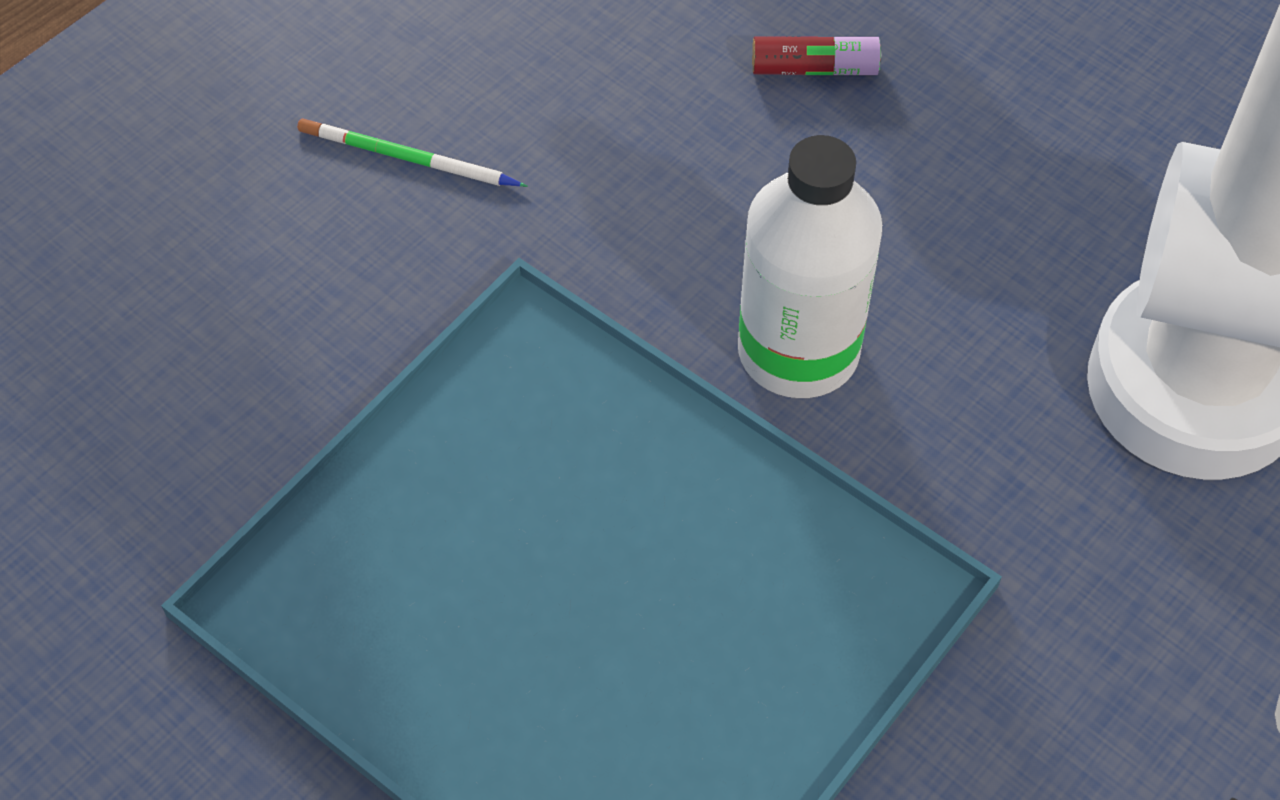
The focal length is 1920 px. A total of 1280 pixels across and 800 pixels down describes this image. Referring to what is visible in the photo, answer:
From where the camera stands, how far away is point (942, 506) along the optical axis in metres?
0.932

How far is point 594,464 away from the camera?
0.941 metres

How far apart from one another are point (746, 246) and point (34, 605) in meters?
0.375

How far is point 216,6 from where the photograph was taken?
110.6 centimetres

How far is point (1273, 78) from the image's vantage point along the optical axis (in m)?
0.754

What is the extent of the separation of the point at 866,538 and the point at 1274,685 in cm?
19.8

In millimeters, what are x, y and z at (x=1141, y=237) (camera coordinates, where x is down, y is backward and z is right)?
(-86, -1018, 266)

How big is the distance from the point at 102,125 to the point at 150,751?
37.4 centimetres

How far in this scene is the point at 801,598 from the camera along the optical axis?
90.2 cm

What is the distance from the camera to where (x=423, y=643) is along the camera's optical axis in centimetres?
89.0

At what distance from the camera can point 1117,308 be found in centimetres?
95.1

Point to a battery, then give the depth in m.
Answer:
(816, 55), 1.062 m

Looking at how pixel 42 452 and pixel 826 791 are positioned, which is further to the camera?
pixel 42 452

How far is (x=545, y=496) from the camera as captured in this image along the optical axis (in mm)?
931

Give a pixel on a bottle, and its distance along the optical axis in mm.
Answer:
(808, 272), 876 mm

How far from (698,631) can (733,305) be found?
188mm

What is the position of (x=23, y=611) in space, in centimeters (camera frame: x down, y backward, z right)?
(9.9, -90.2, -29.0)

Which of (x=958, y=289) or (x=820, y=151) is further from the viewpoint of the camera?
(x=958, y=289)

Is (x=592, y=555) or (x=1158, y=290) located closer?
(x=1158, y=290)
